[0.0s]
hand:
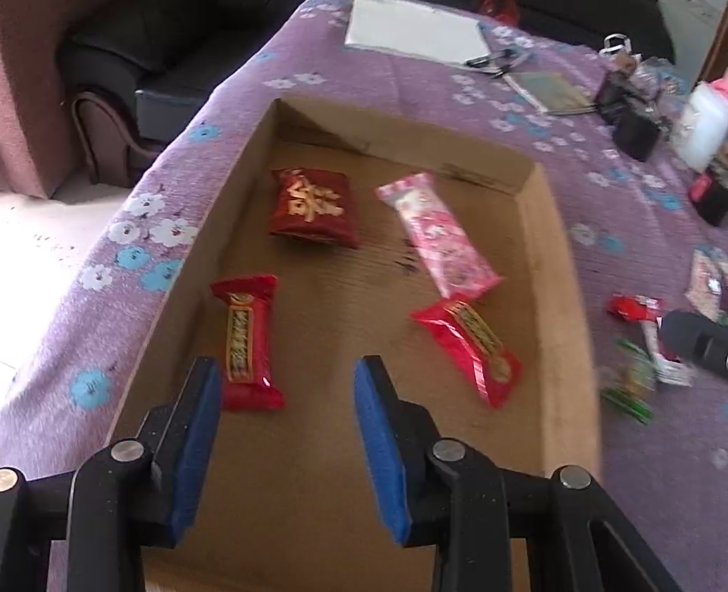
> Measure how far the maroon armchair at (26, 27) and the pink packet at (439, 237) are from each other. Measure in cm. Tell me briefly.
roughly 119.8 cm
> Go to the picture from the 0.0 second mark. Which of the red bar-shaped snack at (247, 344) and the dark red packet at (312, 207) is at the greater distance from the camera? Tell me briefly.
My answer is the dark red packet.
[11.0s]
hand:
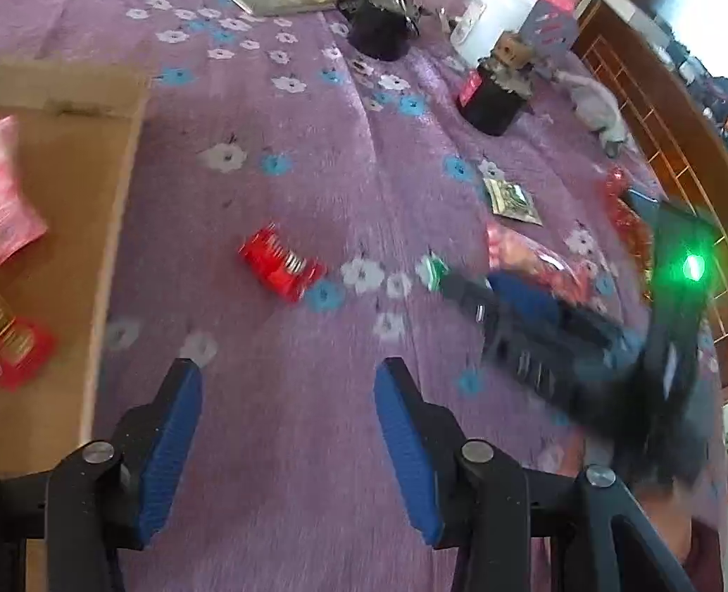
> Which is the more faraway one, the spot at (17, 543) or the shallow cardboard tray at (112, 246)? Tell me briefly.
The shallow cardboard tray at (112, 246) is farther.
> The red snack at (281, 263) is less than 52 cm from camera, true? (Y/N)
Y
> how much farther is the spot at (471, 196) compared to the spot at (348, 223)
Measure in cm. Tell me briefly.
Around 6.0 cm deeper.
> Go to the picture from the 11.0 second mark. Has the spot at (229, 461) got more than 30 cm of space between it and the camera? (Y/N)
N
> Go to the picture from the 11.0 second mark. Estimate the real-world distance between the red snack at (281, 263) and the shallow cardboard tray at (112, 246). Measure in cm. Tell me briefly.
approx 8.7 cm
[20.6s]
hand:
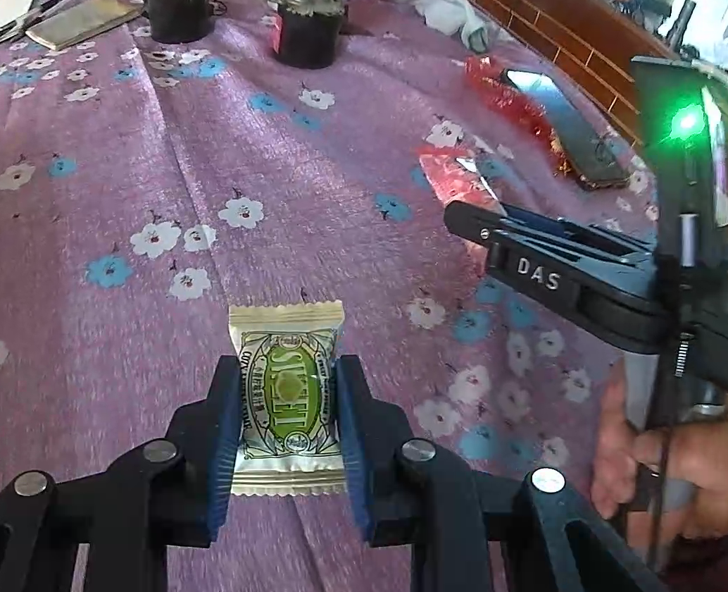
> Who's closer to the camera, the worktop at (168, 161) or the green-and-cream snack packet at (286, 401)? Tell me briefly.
the green-and-cream snack packet
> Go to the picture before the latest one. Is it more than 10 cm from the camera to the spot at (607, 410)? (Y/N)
Y
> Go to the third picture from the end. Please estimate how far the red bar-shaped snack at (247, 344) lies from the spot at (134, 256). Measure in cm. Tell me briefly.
roughly 9.2 cm
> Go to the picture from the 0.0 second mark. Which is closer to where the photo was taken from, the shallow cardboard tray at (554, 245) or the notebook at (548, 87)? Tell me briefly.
The closer one is the shallow cardboard tray.
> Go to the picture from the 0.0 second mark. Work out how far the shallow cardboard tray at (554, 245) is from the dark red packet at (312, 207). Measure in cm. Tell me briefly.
15.8 cm
